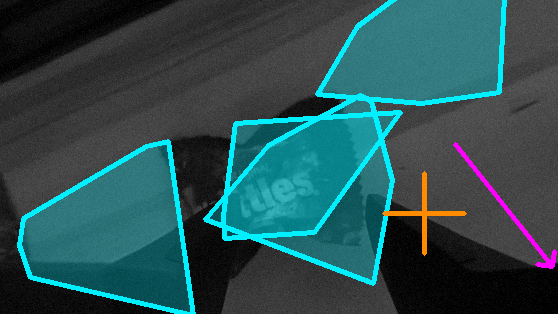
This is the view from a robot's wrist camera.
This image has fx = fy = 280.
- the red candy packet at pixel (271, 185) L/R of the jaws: Left
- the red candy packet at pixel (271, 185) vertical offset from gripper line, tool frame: Up 1 cm
